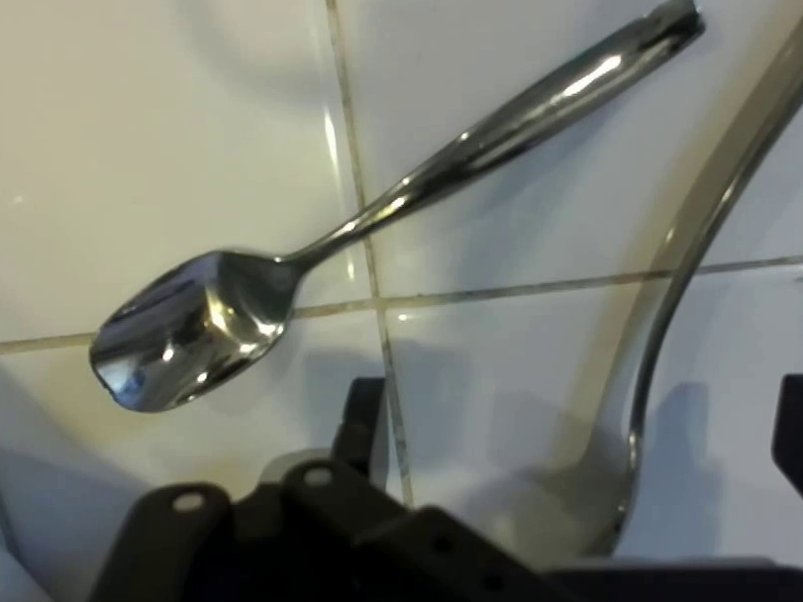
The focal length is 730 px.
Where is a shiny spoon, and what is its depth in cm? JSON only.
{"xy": [194, 332], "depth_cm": 17.3}
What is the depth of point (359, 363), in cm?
19.3
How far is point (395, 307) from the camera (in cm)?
18.8
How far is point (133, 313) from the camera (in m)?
0.173
